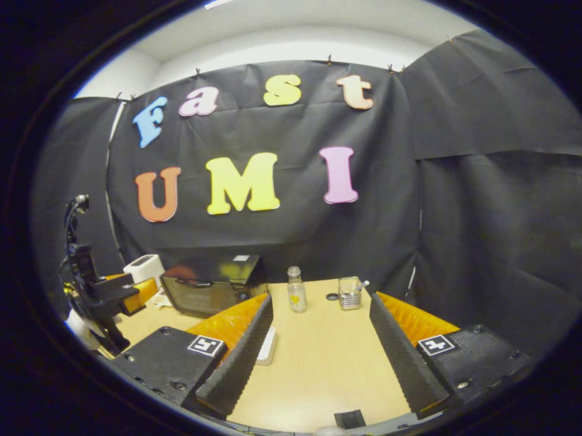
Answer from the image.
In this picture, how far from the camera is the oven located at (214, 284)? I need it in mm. ~519 millimetres
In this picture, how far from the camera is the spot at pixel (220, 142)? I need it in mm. ~868 millimetres
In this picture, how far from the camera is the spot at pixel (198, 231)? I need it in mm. ~931 millimetres
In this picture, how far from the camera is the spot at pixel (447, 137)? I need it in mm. ~532 millimetres
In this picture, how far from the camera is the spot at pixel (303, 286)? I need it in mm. ~602 millimetres
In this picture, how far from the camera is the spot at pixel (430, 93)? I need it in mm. ~531 millimetres
